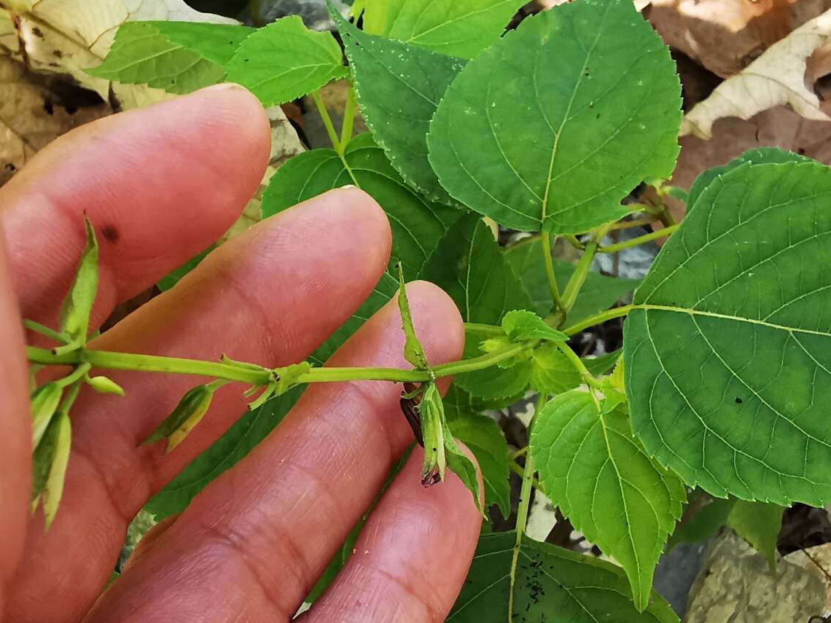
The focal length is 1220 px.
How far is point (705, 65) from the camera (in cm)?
28.1
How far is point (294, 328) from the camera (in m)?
0.179
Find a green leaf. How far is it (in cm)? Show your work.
Pixel: (563, 116)
Edges: (455, 200), (658, 38)
Size in pixels = √((658 - 455)² + (200 - 38)²) = 260 px
Actual size ≈ 3.5 cm
Depth = focal length · actual size / size in pixels = 1220 · 3.5 / 260 = 16.4 cm
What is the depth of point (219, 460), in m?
0.184
